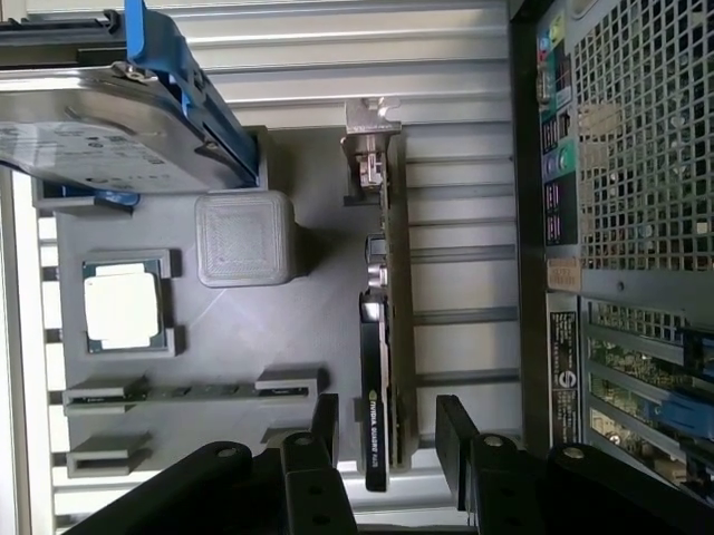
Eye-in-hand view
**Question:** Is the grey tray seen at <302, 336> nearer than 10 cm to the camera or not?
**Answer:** nope

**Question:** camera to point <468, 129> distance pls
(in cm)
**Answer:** About 27.5 cm from the camera.

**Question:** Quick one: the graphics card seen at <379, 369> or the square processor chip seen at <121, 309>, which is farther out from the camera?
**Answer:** The square processor chip is the farther one.

